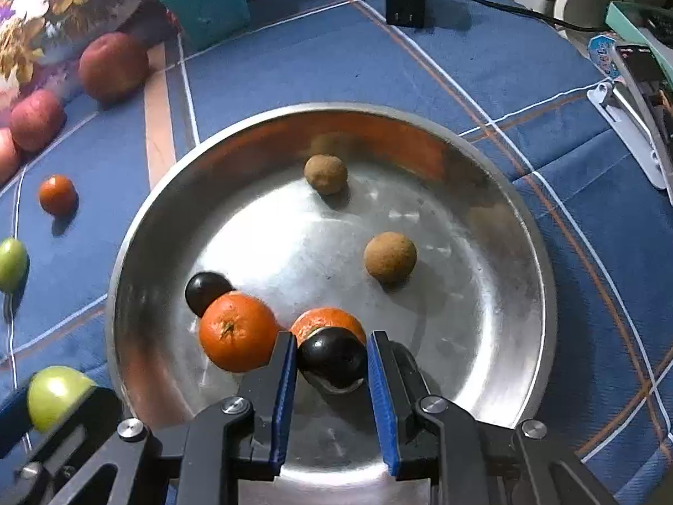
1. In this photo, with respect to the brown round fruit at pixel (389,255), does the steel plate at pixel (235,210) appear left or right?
left
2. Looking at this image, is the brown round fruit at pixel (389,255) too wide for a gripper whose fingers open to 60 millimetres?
no
